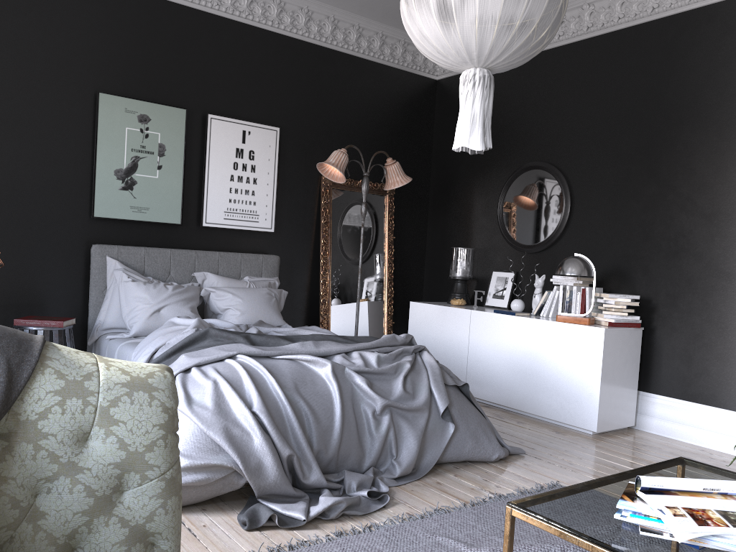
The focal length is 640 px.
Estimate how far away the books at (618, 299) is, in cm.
544.3
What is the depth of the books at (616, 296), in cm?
542.4
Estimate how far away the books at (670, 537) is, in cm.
189.0
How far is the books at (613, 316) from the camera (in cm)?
543.3
